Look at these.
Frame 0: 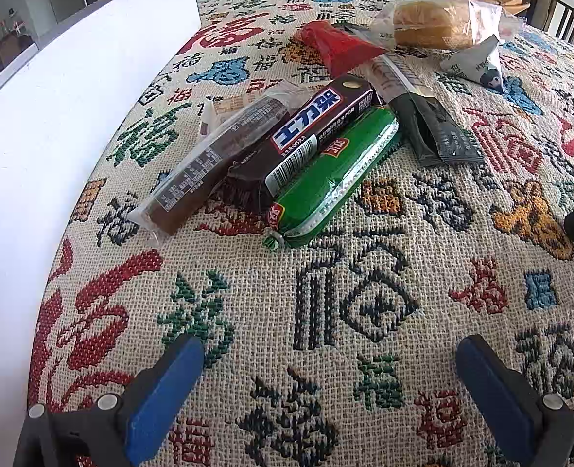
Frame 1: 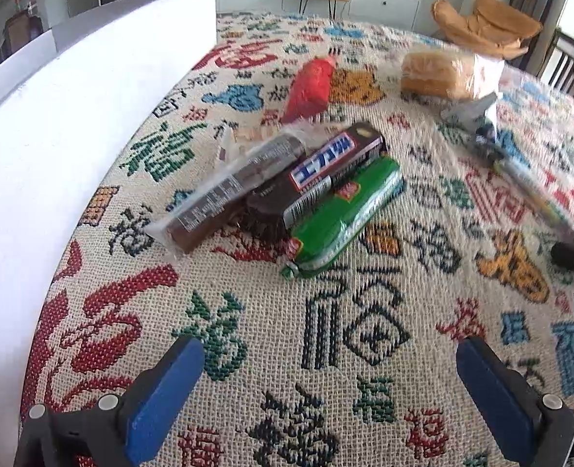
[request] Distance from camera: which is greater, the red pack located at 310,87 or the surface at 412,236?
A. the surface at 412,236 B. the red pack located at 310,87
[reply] B. the red pack located at 310,87
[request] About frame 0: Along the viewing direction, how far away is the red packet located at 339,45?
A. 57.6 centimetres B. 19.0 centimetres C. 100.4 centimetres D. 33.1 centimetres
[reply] B. 19.0 centimetres
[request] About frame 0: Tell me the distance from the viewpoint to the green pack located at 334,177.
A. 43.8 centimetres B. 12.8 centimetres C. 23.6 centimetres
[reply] B. 12.8 centimetres
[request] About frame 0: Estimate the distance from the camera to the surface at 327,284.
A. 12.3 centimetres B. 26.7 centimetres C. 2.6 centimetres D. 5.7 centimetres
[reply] A. 12.3 centimetres
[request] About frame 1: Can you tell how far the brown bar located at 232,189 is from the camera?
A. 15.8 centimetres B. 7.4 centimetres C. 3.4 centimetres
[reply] A. 15.8 centimetres
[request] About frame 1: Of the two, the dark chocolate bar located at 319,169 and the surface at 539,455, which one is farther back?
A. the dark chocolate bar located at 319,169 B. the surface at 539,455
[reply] A. the dark chocolate bar located at 319,169
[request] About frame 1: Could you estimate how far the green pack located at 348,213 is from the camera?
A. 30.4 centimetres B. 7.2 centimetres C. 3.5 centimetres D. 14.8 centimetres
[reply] D. 14.8 centimetres
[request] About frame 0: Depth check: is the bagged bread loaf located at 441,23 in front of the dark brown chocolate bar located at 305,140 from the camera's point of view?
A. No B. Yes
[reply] A. No
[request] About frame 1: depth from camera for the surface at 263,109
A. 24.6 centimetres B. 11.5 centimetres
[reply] A. 24.6 centimetres
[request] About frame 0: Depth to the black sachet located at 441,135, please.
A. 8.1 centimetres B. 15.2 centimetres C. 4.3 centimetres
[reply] B. 15.2 centimetres
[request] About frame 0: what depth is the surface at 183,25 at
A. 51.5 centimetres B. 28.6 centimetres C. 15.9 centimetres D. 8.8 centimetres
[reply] B. 28.6 centimetres
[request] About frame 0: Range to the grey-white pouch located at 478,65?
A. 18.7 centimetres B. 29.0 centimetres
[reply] A. 18.7 centimetres
